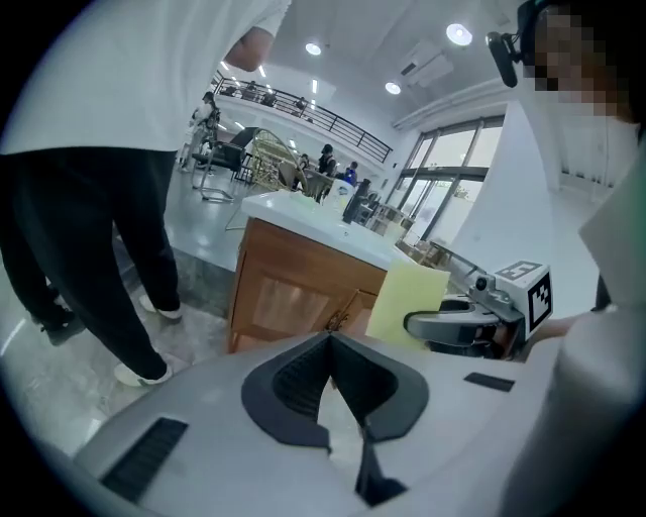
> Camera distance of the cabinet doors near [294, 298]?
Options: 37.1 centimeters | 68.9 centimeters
37.1 centimeters
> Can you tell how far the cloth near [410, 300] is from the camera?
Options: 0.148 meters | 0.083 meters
0.148 meters
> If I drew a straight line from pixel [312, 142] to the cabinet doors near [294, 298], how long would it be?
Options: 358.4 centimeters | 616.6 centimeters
616.6 centimeters
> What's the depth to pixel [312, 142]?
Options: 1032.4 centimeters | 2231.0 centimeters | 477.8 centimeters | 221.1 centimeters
477.8 centimeters
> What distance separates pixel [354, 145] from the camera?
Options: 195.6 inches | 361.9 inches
195.6 inches
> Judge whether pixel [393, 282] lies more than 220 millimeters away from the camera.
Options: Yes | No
No
